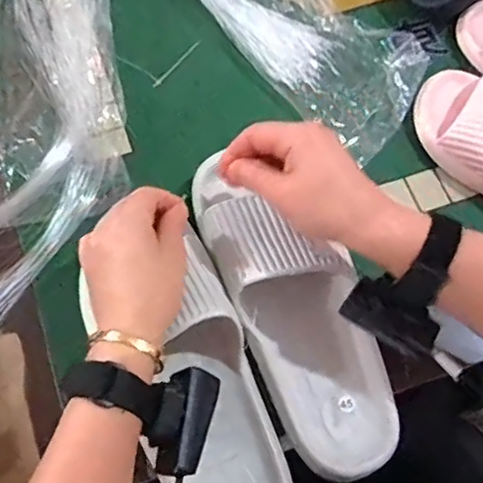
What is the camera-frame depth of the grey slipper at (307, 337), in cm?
47.5
